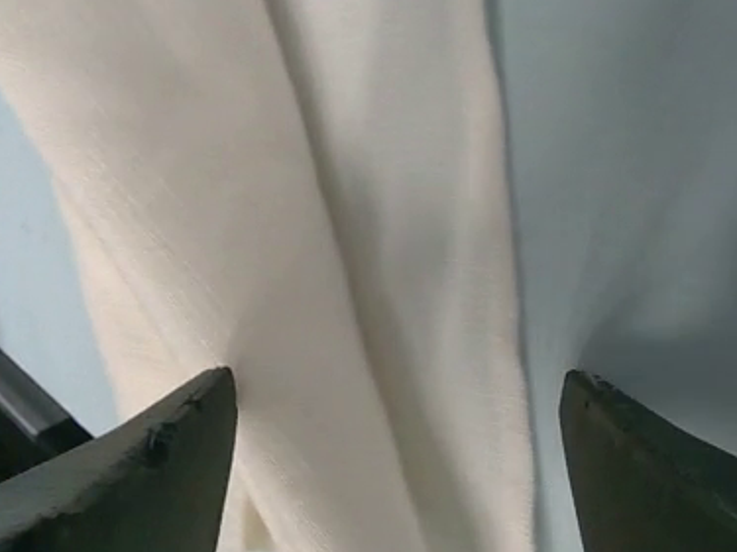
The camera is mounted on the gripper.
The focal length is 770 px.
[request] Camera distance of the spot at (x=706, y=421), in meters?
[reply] approx. 0.139 m
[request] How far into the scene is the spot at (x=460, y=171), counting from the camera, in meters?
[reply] approx. 0.155 m
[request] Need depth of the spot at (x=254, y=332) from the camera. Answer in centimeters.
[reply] approx. 17.4 cm
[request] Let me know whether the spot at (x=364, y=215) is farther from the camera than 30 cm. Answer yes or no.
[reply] no
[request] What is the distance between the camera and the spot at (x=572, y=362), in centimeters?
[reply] approx. 15.6 cm
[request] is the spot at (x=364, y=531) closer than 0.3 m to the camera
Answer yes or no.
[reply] yes
